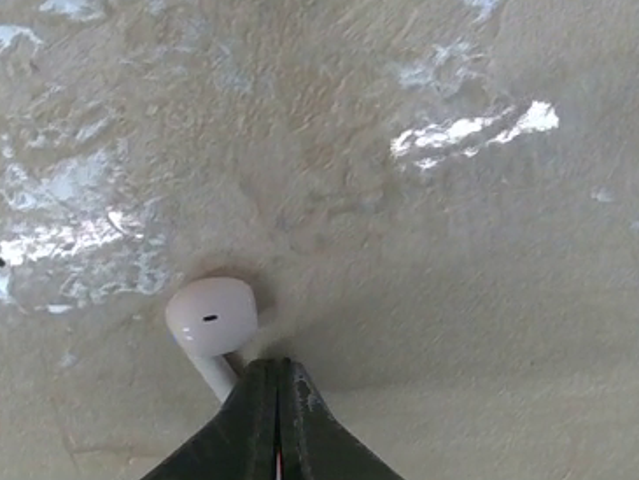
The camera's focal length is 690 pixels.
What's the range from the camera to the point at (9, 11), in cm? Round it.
Approx. 12 centimeters

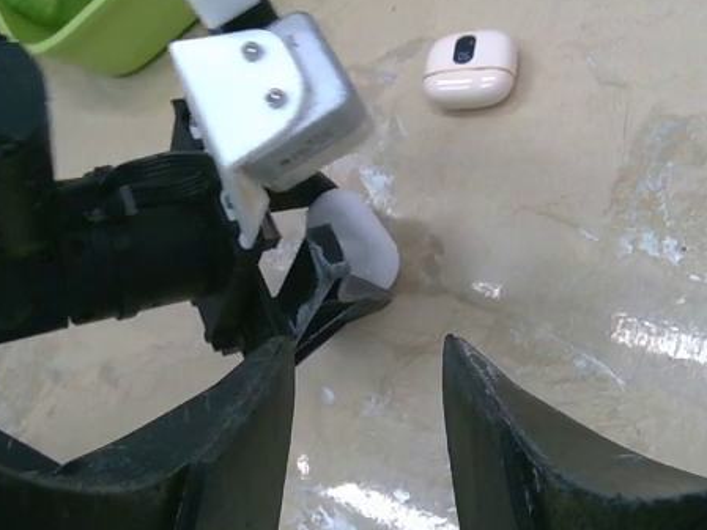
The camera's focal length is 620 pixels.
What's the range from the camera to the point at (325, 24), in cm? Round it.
Approx. 44 centimeters

